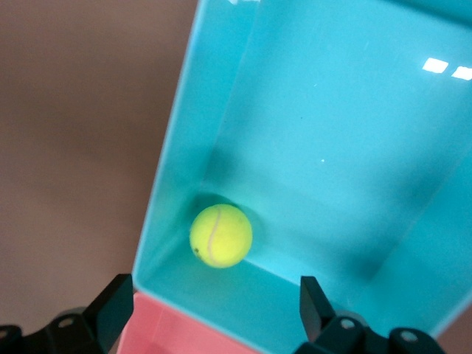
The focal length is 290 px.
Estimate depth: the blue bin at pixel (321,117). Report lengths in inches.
10.6 inches
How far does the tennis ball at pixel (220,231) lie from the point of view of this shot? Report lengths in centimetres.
27.6 centimetres
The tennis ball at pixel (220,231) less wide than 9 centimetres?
yes
